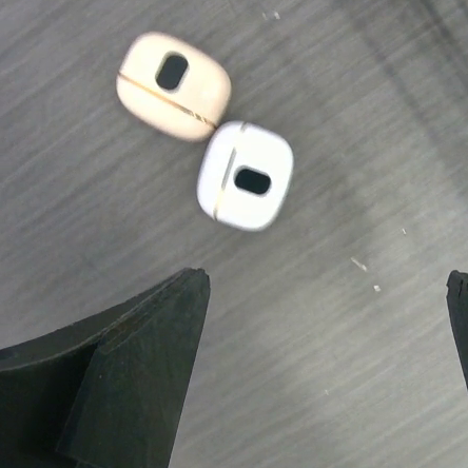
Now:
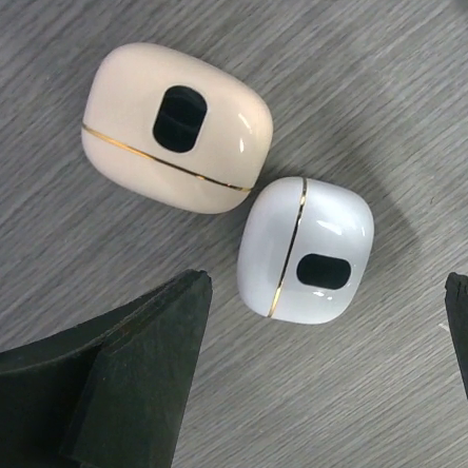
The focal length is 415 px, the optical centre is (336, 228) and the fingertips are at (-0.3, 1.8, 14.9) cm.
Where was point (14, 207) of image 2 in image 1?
[69, 132]
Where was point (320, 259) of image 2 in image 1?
[250, 170]
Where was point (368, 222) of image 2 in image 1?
[286, 153]
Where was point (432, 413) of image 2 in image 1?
[349, 345]
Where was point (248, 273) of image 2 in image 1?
[203, 179]
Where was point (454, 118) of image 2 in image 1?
[355, 98]
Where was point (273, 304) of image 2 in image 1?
[217, 202]
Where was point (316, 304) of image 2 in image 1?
[246, 205]
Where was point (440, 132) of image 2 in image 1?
[344, 107]
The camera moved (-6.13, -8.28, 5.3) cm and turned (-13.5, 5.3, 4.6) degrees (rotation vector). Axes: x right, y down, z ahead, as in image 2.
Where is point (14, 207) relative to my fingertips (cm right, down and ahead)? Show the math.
Same point in image 1: (69, 132)
Lens distortion: small
Without the rotation = (69, 132) rotated by (13.5, -5.3, -4.6) degrees = (-28, 37)
Shift in y = 37 − 207 = -170 px
Pixels from centre = 37 − 228 = -191 px
Depth = (focal length × move down − pixels from centre × move ahead) ÷ shift = (415 × (-8.28) − (-191) × 5.3) ÷ (-170) = (-3436.2 − (-1012.3)) ÷ (-170) = -2423.9 ÷ (-170) = 14.3 cm
Right of the camera ≈ -11.3 cm
Down from the camera ≈ -0.8 cm
Offset = (right, down, depth) − fingertips = (-11.3, -0.8, 14.3) − (-0.3, 1.8, 14.9) = (-11.0, -2.6, -0.6) cm
Between the fingers? no
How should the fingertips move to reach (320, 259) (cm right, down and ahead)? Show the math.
Same point in image 1: (250, 170)
Lens distortion: small
Without the rotation = (250, 170) rotated by (13.5, -5.3, -4.6) degrees = (193, 72)
Shift in y = 72 − 259 = -187 px
Pixels from centre = 72 − 228 = -156 px
Depth = (focal length × move down − pixels from centre × move ahead) ÷ shift = (415 × (-8.28) − (-156) × 5.3) ÷ (-187) = (-3436.2 − (-826.8)) ÷ (-187) = -2609.4 ÷ (-187) = 14.0 cm
Right of the camera = (x − centre x) × depth ÷ focal length = (320 − 336) × 14.0 ÷ 415 = -0.5 cm
Down from the camera = (y − centre y) × depth ÷ focal length = (259 − 228) × 14.0 ÷ 415 = 1.0 cm
Offset = (right, down, depth) − fingertips = (-0.5, 1.0, 14.0) − (-0.3, 1.8, 14.9) = (-0.2, -0.8, -0.9) cm
Between the fingers? maybe
